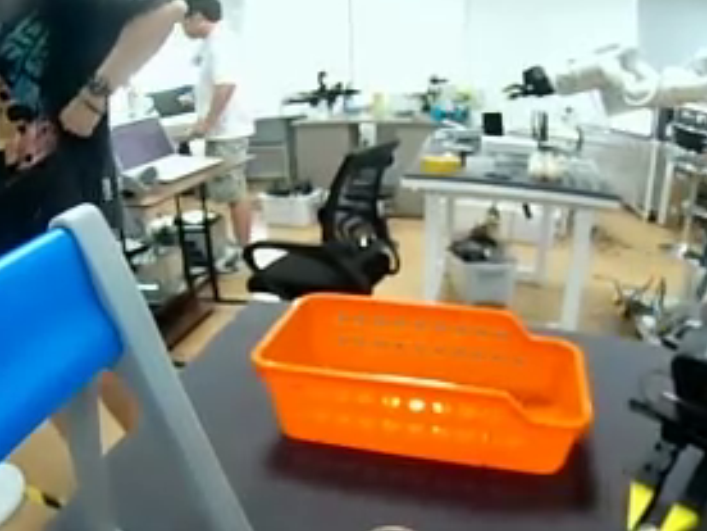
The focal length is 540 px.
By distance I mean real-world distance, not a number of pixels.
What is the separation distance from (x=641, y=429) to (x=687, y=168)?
12.605 feet

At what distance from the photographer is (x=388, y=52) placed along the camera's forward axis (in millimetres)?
4915

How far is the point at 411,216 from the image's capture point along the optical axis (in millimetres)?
4272

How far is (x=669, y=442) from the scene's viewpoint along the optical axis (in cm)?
36.5

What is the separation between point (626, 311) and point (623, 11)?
3.330m

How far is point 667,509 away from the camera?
1.253 feet

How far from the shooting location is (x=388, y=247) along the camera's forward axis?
6.923ft

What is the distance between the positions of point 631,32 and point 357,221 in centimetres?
396.2

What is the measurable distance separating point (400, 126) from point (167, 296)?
7.300 feet

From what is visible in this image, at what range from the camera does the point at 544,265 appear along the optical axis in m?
3.027

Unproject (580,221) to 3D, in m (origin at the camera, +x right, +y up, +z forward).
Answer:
(0.732, 0.175, 1.686)

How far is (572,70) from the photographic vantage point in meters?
1.548

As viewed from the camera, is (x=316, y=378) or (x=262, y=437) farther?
(x=262, y=437)

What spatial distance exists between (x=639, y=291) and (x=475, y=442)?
2667mm

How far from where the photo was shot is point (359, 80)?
5.064m

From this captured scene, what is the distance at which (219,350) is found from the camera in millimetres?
660

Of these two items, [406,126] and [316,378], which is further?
[406,126]

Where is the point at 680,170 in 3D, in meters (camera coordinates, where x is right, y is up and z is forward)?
(2.641, 0.959, 3.919)

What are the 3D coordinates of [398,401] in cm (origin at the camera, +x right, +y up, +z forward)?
(3.7, -11.0, 43.3)

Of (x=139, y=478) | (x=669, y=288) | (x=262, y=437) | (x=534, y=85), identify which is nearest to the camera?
(x=139, y=478)

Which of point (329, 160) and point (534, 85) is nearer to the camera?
point (534, 85)

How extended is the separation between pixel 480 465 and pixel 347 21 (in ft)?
16.934

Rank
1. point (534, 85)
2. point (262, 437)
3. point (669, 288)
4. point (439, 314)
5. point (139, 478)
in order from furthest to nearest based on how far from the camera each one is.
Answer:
point (669, 288) → point (534, 85) → point (439, 314) → point (262, 437) → point (139, 478)
